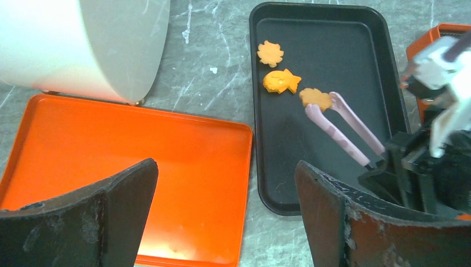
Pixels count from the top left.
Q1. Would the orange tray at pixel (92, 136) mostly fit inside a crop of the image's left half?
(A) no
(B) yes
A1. (B)

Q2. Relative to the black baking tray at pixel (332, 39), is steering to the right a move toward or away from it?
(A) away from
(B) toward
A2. (B)

